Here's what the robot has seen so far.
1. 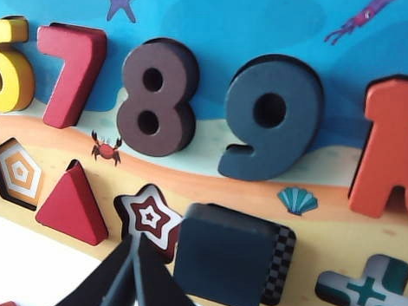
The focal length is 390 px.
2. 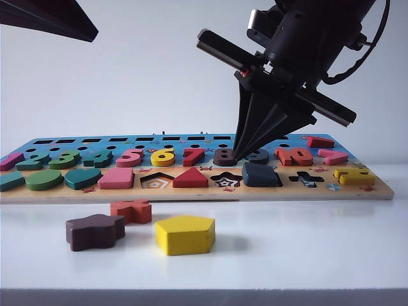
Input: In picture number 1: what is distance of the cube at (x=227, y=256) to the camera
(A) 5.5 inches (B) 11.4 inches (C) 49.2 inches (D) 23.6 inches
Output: (A)
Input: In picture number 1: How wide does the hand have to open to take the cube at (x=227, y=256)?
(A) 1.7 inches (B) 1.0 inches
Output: (A)
